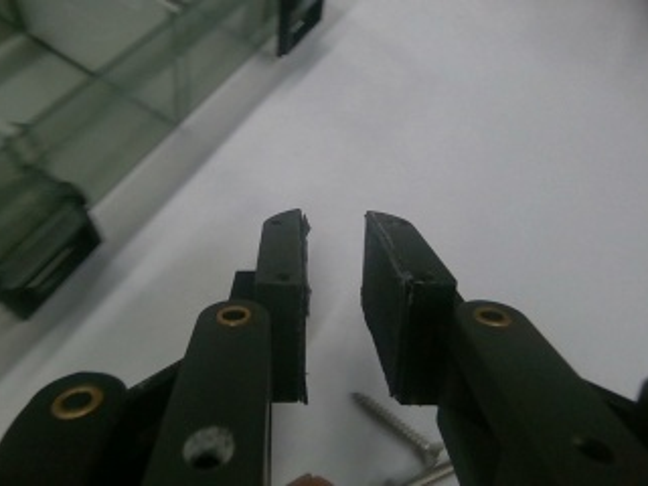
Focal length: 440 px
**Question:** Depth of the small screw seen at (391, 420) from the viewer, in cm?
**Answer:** 11 cm.

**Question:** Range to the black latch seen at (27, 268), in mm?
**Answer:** 86 mm.

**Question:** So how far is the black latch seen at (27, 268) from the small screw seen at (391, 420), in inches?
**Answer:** 4 in.

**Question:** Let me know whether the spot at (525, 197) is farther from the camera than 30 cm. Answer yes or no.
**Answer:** No.

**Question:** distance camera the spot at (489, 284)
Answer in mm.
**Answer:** 145 mm.

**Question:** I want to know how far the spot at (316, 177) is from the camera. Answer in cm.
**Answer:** 15 cm.

